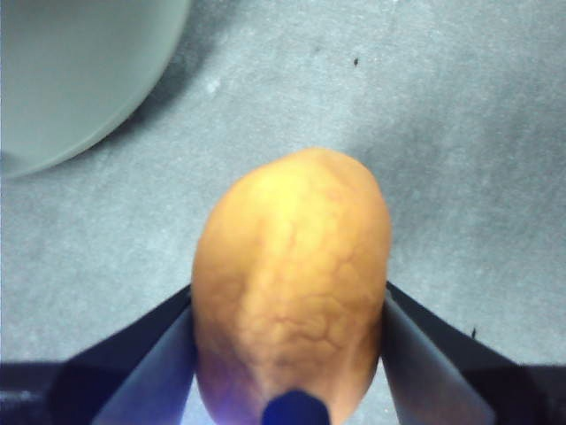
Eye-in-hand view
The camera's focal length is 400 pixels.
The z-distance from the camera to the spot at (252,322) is 84 mm.
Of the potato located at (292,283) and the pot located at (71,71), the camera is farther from the pot.
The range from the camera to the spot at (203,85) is 246 mm.
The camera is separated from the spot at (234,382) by 90 mm.
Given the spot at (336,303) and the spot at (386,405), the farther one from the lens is the spot at (386,405).
